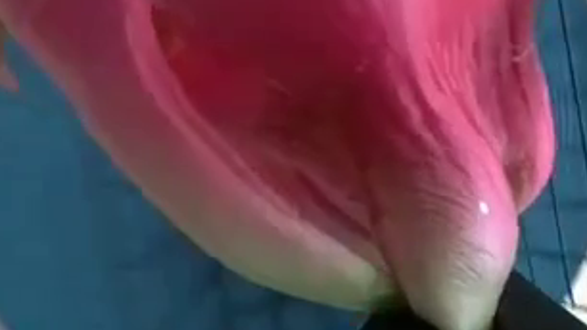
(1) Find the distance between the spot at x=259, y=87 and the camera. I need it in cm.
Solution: 9.6
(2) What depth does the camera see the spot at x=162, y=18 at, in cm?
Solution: 9.7
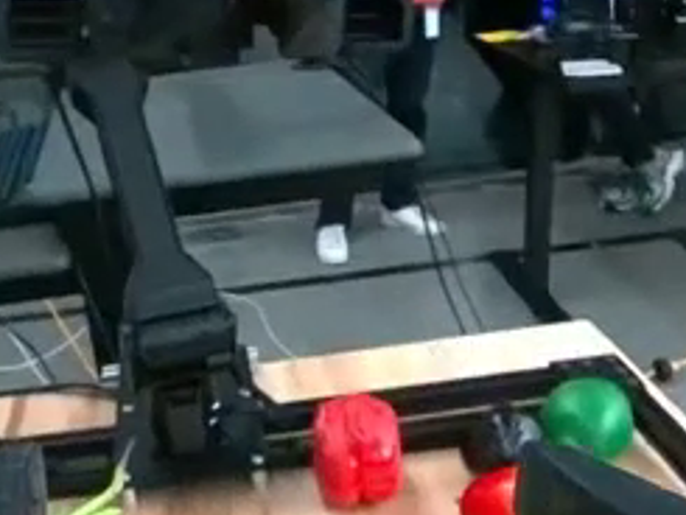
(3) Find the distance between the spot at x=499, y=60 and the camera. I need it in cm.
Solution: 286.8
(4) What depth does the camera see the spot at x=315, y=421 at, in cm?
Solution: 70.6
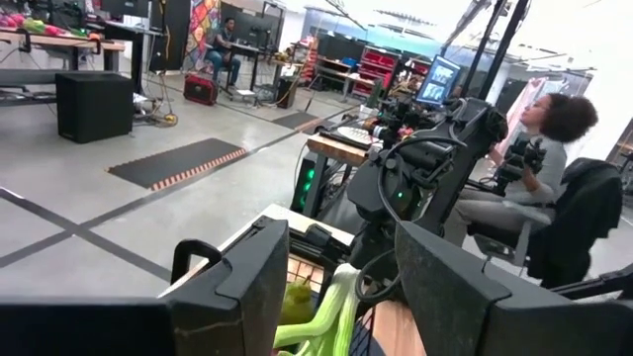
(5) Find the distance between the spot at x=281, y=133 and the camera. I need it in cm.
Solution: 468.0
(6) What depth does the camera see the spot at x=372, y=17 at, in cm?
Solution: 509.4
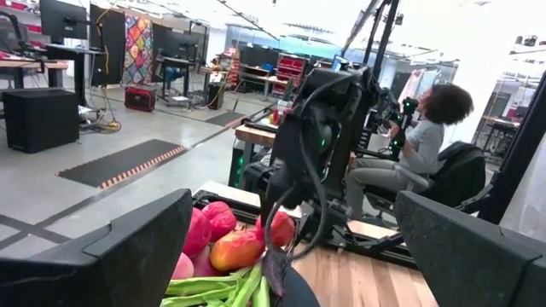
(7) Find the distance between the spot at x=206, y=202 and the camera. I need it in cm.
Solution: 78.4
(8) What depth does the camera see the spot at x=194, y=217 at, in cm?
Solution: 45.8
